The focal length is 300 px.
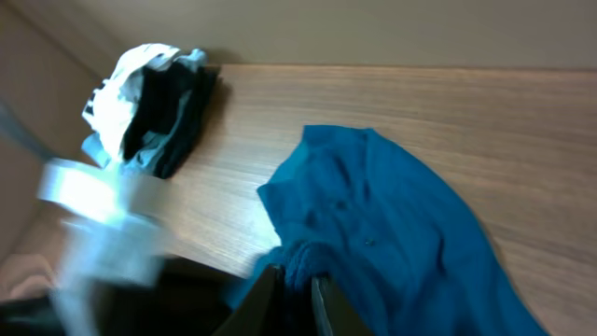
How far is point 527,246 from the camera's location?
0.308 meters

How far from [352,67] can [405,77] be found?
0.325 feet

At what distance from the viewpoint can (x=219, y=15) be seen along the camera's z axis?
1.812ft

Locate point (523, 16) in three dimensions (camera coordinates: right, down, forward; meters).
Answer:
(0.254, -0.168, 0.333)

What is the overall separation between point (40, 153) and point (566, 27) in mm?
1043

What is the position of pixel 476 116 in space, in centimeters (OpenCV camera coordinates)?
(23.7, -6.7, 39.4)

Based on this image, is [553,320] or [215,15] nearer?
[553,320]

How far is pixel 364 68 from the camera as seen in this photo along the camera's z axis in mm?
516

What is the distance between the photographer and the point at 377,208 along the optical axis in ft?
1.227

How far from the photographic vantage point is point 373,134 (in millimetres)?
419

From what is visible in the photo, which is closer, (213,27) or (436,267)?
(436,267)

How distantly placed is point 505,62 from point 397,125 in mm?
157

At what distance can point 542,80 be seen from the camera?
37.9 centimetres

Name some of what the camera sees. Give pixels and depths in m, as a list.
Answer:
- clothes (392, 215): 0.352 m

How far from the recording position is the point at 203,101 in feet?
2.117

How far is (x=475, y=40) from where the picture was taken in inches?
15.17

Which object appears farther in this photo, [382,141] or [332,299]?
[382,141]

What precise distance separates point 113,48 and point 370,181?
834 mm
